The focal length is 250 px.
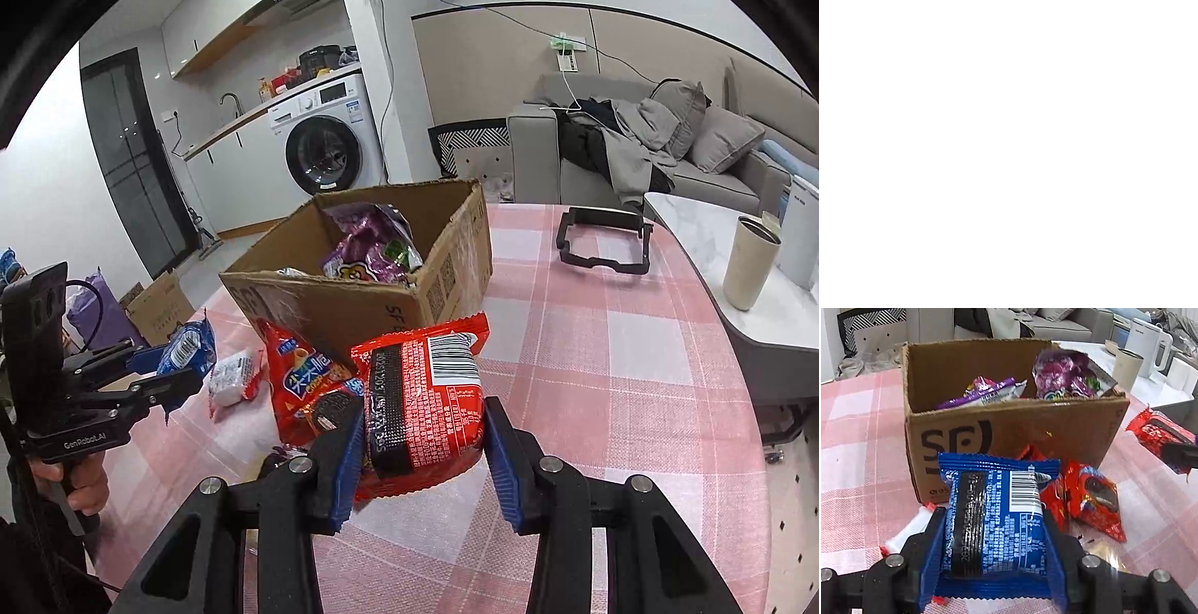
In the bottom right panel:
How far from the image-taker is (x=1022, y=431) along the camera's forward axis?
0.751 feet

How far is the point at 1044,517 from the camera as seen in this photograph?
0.374 feet

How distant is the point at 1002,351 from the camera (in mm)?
350

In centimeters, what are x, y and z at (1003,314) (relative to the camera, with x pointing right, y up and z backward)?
(-3.1, 92.9, -134.1)

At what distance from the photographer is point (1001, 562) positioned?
0.323 feet

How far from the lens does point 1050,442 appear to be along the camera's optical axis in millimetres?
253

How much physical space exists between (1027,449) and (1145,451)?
280mm

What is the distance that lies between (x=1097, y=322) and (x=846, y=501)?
2.152 meters

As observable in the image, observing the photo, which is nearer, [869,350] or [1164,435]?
[1164,435]

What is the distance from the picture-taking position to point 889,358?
1.893m

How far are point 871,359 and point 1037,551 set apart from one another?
2401 mm

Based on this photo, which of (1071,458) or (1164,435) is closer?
(1164,435)

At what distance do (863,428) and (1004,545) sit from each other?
1.177 feet

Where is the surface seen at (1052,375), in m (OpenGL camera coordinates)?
(0.051, 0.100, -0.272)

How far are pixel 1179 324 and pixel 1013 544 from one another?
9.838 feet

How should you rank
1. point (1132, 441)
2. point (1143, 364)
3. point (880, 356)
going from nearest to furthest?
point (1132, 441), point (1143, 364), point (880, 356)

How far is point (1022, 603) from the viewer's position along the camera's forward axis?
0.642 ft

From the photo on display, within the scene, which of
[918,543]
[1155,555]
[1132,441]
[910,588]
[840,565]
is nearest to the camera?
[910,588]

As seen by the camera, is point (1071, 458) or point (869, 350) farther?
point (869, 350)

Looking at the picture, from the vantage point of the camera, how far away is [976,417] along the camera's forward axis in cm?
20.1

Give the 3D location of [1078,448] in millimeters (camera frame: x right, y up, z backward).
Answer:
(82, 14, -278)

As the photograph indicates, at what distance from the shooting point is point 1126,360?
2.431 feet

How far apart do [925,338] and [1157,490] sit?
1387mm
